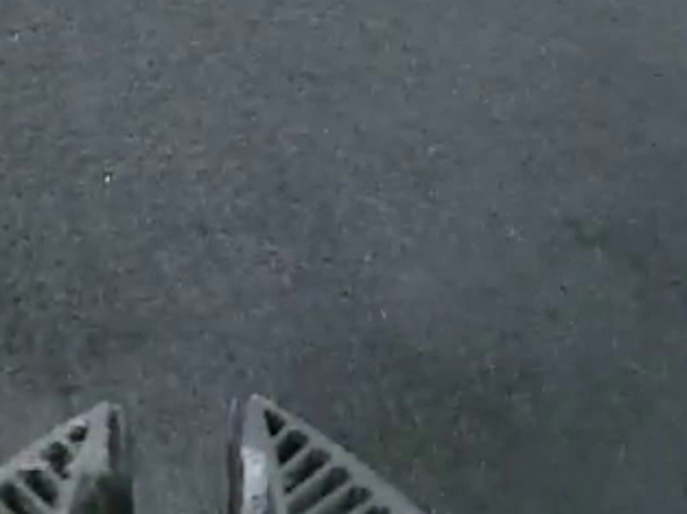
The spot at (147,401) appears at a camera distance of nineteen centimetres.
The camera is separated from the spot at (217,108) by twenty-two centimetres.
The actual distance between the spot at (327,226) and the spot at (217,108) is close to four centimetres.
